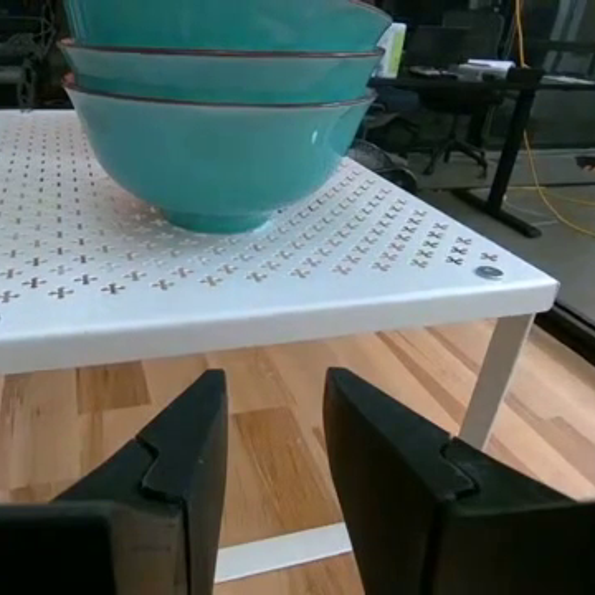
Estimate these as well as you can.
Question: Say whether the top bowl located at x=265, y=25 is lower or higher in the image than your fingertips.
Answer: Higher

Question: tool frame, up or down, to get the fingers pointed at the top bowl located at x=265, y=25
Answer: up

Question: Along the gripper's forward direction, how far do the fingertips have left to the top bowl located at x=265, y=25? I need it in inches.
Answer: 3.0

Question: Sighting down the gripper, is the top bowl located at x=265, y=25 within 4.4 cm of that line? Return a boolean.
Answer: False

